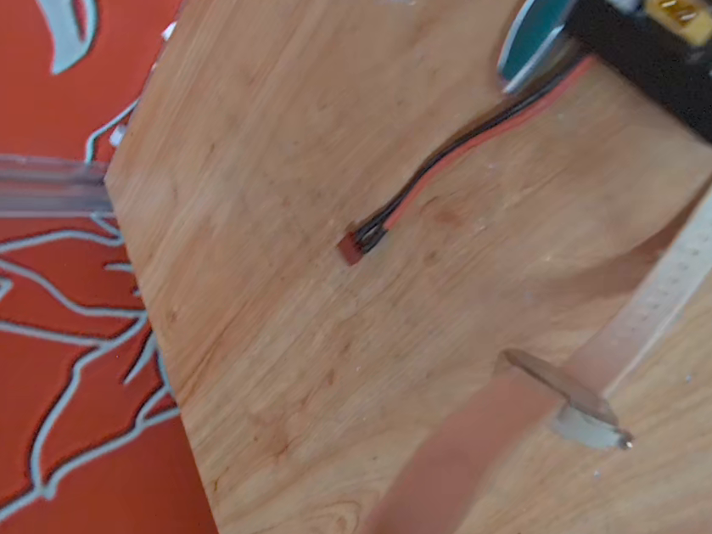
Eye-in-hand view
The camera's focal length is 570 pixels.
What's the camera's distance to the point at (549, 96)? Reply in plain English.
Answer:
In this image, the depth of the point at (549, 96) is roughly 212 mm.
Please tell me the depth of the point at (138, 522) as seen from the camera. Reply in plain English.
Answer:
Looking through the camera, the point at (138, 522) is about 442 mm away.
Between the point at (12, 311) and the point at (549, 96), what's the distance? Reply in plain English.
Answer:
Taking depth into account, the point at (12, 311) and the point at (549, 96) are 447 mm apart.
Which sits closer to the camera, the point at (68, 300) or the point at (223, 65), in this frame? Reply in plain English.
Answer:
Checking the point at (68, 300) against the point at (223, 65), the one with less depth is the point at (223, 65).
